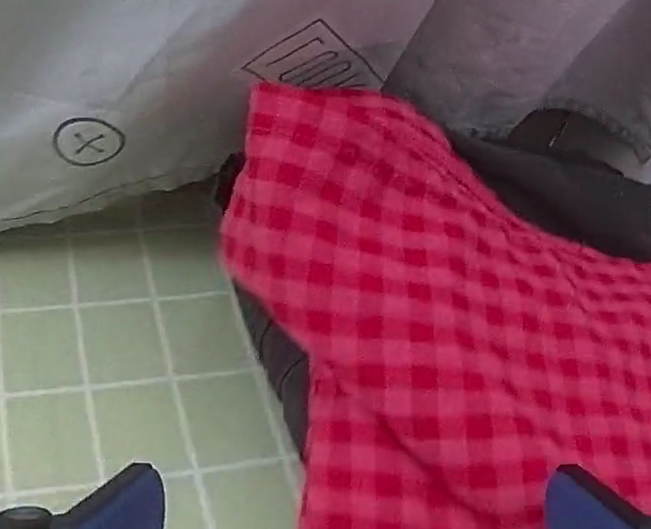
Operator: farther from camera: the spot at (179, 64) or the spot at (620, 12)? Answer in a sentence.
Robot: The spot at (620, 12) lies farther out.
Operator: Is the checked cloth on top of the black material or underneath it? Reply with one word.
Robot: Top
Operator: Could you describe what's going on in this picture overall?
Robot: A red and pink checked garment lies over some black material, with part of a green surface marked with a pale grid visible on the left. Along the top hangs a whitish and grey fabric or sheet with drawn symbols, including a circle with an X in it. Two blue and black gripper tips poke in at the bottom edge.
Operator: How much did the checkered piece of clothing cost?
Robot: Can't tell from the photo.
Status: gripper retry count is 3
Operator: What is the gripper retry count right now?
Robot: 3
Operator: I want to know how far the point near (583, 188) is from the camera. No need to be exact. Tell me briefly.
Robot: About 350 millimeters from the camera.
